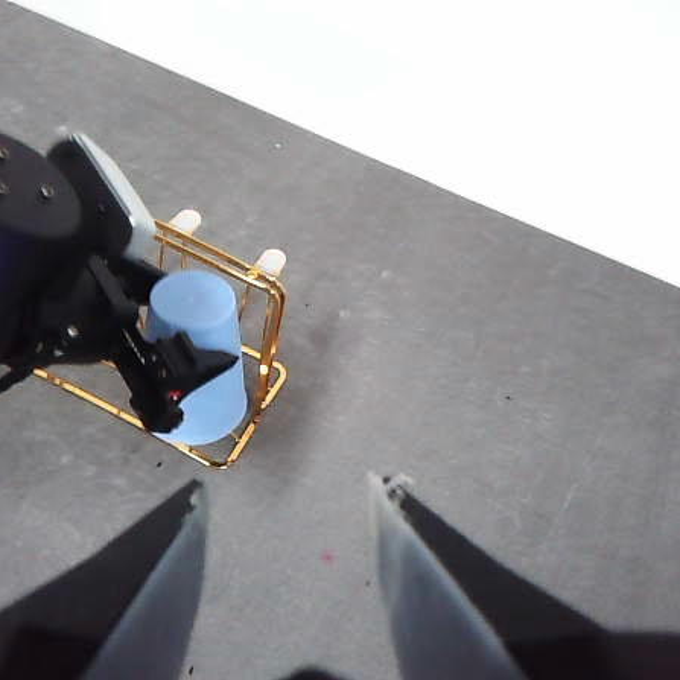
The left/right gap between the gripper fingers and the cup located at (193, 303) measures 2.4 inches left.
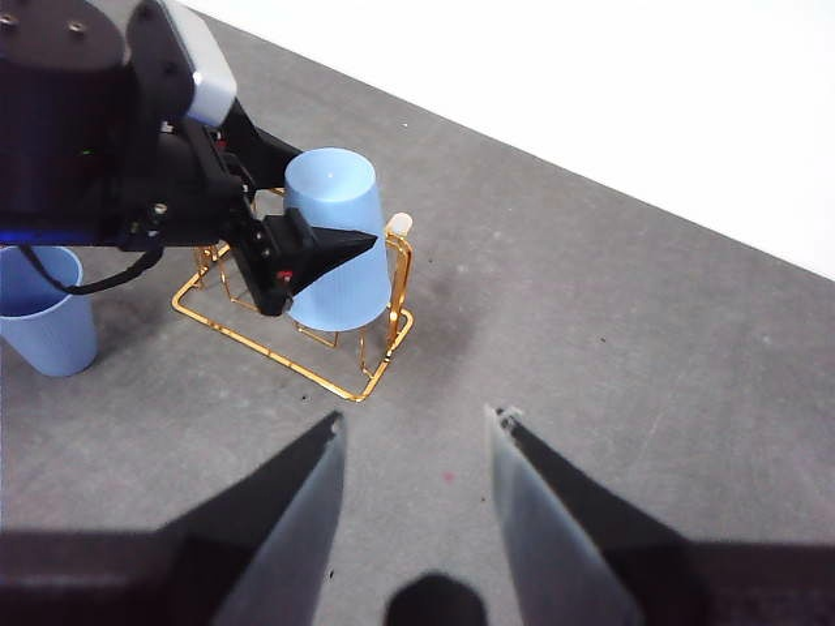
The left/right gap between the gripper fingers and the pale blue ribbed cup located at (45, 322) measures 11.8 inches left.
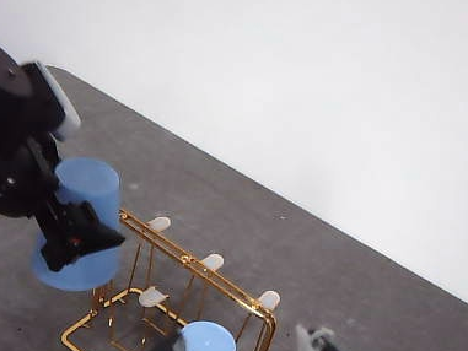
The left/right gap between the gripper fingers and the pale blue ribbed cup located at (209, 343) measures 1.6 inches left.
